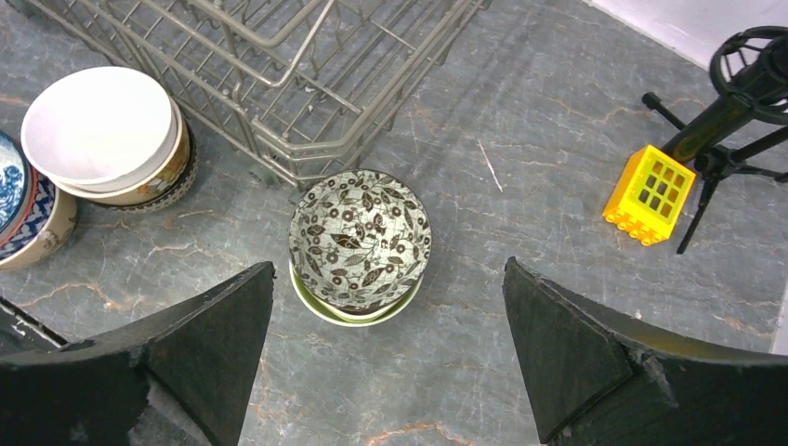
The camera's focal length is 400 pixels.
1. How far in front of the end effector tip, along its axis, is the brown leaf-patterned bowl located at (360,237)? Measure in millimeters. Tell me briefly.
The brown leaf-patterned bowl located at (360,237) is 145 millimetres ahead.
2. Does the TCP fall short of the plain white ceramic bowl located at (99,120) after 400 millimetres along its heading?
No
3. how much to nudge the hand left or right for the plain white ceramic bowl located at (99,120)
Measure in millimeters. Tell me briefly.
For the plain white ceramic bowl located at (99,120): 236 millimetres to the left.
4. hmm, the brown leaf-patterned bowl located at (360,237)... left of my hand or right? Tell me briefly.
The answer is left.
